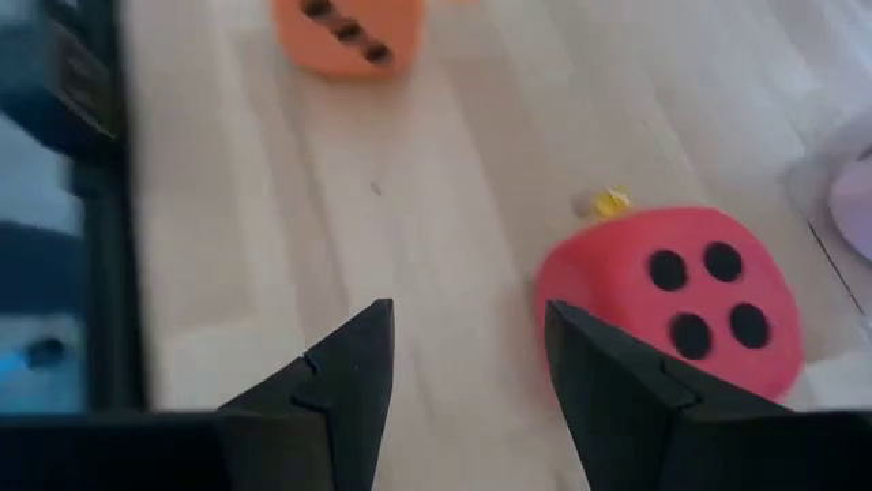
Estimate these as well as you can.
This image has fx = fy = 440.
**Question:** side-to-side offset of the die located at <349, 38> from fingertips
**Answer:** 5.8 centimeters left

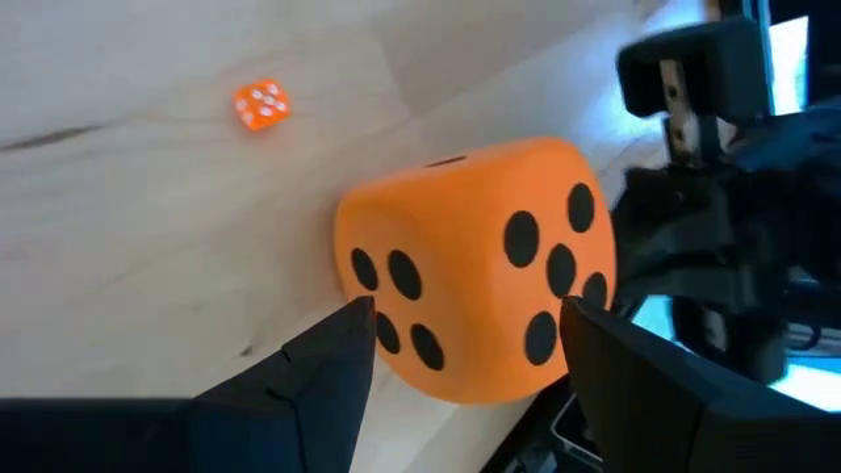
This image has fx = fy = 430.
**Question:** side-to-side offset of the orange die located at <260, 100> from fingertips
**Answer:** 7.1 centimeters left

